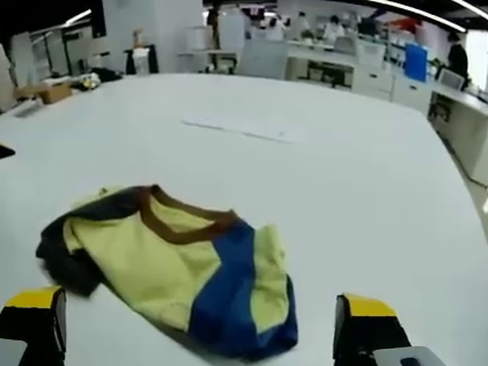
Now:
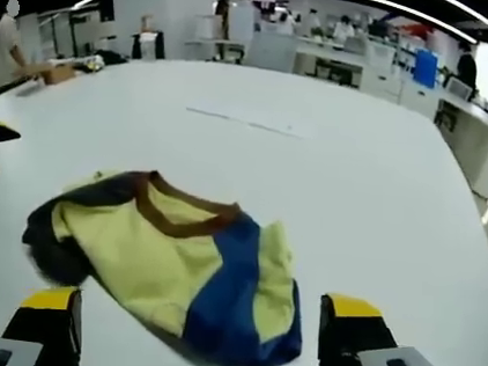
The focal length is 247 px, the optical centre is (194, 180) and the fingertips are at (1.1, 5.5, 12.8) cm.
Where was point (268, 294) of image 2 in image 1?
[265, 290]
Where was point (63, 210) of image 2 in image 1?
[72, 225]
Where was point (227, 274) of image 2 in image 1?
[226, 274]
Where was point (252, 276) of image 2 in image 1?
[248, 274]
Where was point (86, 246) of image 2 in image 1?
[96, 256]
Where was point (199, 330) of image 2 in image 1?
[202, 325]
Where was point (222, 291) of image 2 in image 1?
[221, 289]
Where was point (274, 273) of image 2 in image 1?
[269, 271]
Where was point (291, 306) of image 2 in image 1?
[286, 299]
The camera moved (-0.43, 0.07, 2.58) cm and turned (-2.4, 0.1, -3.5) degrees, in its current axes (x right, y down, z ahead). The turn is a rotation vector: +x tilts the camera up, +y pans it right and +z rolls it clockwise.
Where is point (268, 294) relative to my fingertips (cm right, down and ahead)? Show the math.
Match in image 1: (265, 290)
Lens distortion: too large to triangulate
Estimated depth ≈ 18.8 cm
Right of the camera ≈ 6.3 cm
Down from the camera ≈ 9.8 cm
Offset = (right, down, depth) - fingertips = (6.3, 9.8, 18.8) - (1.1, 5.5, 12.8) = (5.2, 4.3, 6.0) cm
Between the fingers? no
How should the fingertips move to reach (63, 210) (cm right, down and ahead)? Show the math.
Match in image 1: (72, 225)
Lens distortion: too large to triangulate
Estimated depth ≈ 26.6 cm
Right of the camera ≈ -15.9 cm
Down from the camera ≈ 3.6 cm
Offset = (right, down, depth) - fingertips = (-15.9, 3.6, 26.6) - (1.1, 5.5, 12.8) = (-17.0, -1.9, 13.8) cm
Between the fingers? no
